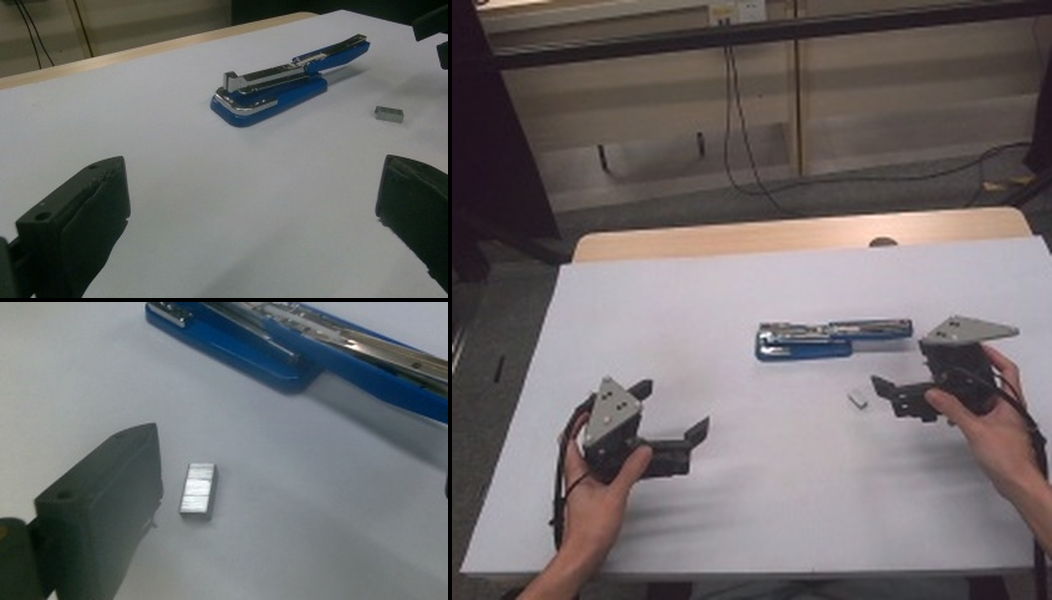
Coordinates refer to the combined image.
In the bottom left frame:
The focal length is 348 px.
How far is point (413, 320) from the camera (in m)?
0.229
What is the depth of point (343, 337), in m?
0.170
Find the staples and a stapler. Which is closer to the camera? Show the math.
Staples: at (200, 489), depth ≈ 15.4 cm
Stapler: at (311, 346), depth ≈ 17.4 cm
Compare the depths: 15.4 < 17.4
Closer to the camera: staples
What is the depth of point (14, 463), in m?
0.174
